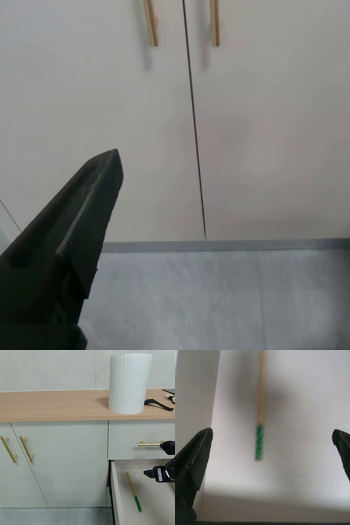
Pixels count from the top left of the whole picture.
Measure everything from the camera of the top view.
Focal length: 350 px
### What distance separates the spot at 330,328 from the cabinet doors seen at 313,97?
Close to 18.4 inches.

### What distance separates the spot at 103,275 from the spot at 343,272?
Close to 21.5 inches.

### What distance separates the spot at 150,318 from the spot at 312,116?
Close to 20.5 inches.

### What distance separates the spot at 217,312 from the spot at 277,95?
Close to 18.3 inches.

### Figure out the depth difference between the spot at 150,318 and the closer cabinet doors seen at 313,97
That's about 8.7 inches.

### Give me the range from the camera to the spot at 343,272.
The depth is 28.9 inches.

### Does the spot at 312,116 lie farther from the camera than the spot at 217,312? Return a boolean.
false

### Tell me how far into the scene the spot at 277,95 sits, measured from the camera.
Roughly 20.7 inches from the viewpoint.

